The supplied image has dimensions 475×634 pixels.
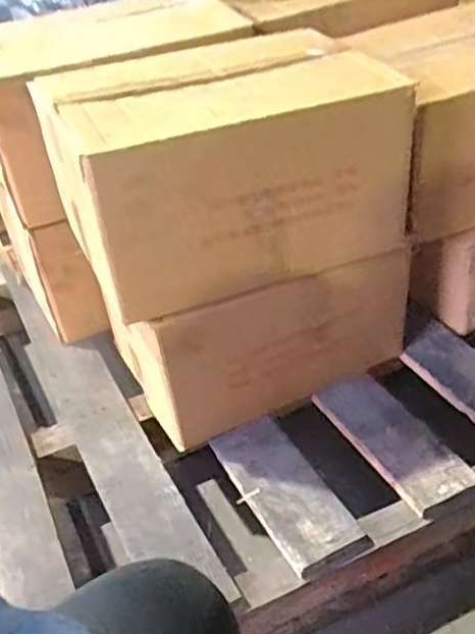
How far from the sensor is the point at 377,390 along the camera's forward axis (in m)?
0.95

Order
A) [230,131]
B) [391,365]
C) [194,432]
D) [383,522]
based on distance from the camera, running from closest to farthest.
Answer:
[230,131] → [383,522] → [194,432] → [391,365]

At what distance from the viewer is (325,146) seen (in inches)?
30.33

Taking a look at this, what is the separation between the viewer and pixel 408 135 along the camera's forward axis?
804 mm

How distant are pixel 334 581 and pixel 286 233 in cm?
40.5

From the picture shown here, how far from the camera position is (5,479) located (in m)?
0.92

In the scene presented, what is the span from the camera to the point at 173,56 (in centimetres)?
92.5

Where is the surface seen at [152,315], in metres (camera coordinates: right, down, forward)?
(-0.097, -0.001, 0.811)

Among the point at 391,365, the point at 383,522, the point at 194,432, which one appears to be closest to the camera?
the point at 383,522

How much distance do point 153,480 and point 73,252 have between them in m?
0.34

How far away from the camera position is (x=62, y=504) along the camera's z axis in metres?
1.05

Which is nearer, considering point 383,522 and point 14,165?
point 383,522

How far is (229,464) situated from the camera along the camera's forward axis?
884 millimetres

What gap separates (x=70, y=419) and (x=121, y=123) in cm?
42.7

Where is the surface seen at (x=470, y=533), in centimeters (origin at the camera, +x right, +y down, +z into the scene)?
(29.7, 27.6, 86.5)

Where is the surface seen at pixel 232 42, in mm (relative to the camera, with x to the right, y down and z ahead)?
(-5, -353, 944)

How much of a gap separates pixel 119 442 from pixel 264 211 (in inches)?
14.46

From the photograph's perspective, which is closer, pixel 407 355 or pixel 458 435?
pixel 458 435

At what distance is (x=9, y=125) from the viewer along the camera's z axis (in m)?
0.90

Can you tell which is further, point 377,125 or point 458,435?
point 458,435

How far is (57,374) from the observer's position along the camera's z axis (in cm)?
106.0

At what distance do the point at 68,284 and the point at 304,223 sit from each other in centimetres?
41.5

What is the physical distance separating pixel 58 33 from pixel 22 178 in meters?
0.20
